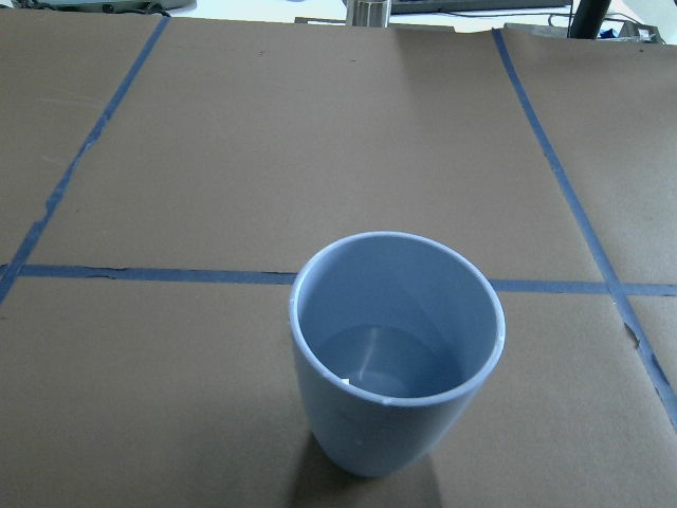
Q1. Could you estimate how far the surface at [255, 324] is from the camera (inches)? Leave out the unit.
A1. 11.7

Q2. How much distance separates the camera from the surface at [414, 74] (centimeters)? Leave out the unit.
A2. 52.5

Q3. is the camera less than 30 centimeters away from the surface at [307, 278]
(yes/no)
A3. yes

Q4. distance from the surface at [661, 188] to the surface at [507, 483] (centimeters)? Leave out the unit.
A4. 30.6

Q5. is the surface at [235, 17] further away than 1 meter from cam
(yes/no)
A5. no

